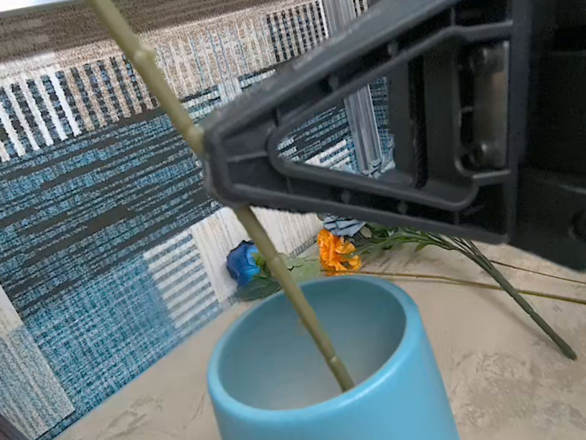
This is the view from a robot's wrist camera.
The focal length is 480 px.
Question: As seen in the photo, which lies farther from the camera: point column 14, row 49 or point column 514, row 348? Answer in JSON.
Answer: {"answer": "point column 14, row 49"}

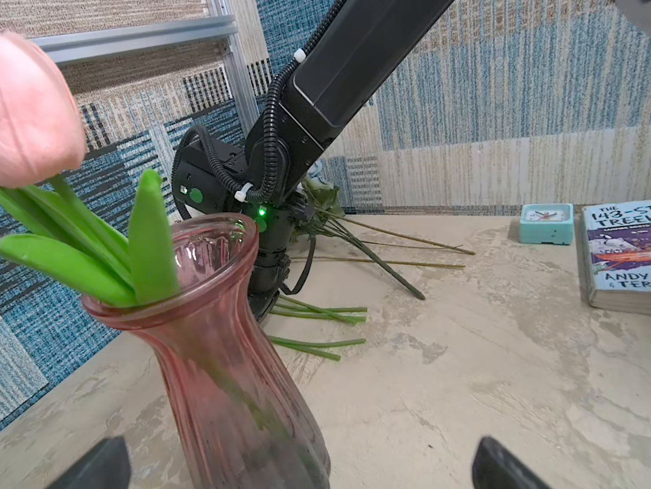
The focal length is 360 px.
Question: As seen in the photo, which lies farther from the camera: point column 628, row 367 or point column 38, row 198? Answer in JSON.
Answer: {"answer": "point column 628, row 367"}

